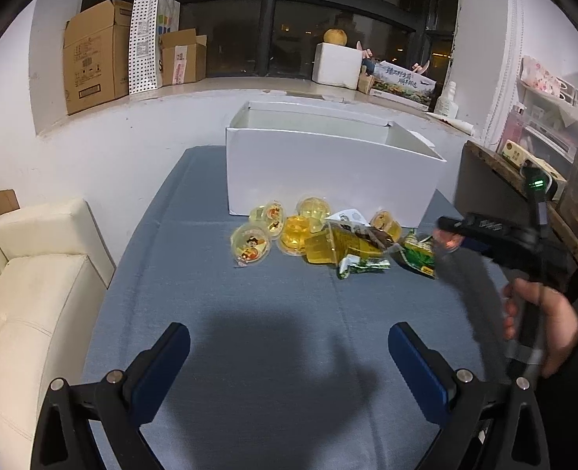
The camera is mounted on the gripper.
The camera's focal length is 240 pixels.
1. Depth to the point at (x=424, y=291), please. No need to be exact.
25 centimetres
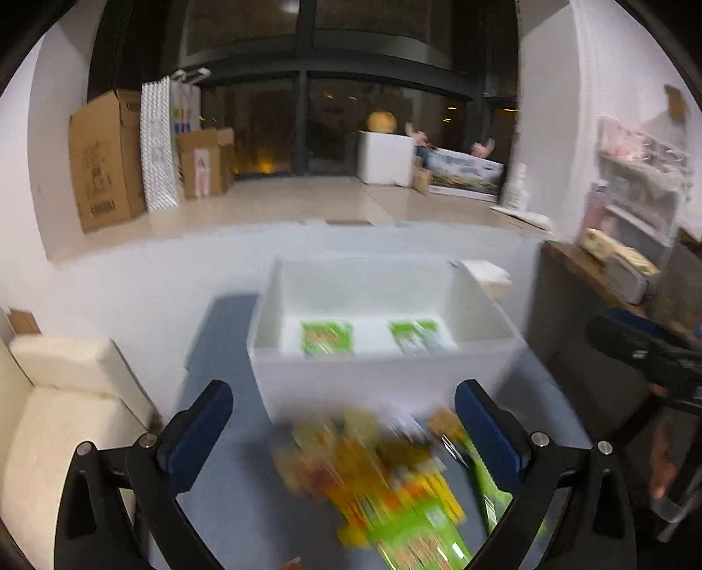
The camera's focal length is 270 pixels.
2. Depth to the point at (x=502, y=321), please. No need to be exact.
29 centimetres
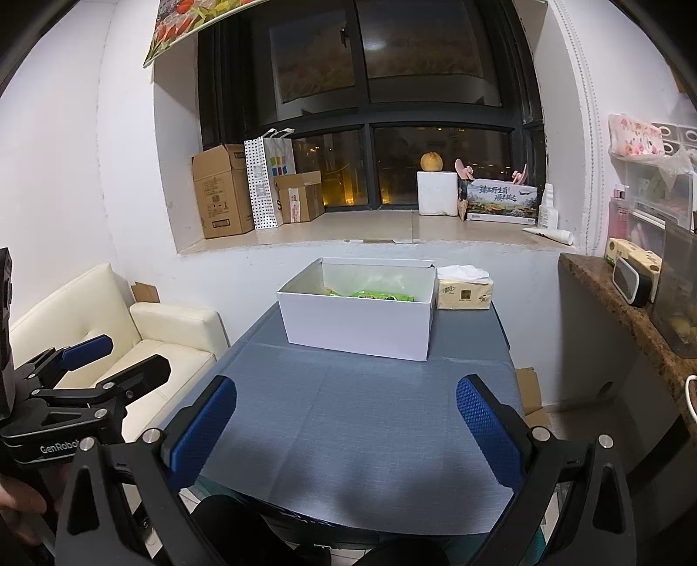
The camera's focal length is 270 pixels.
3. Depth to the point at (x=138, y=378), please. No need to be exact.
11 centimetres
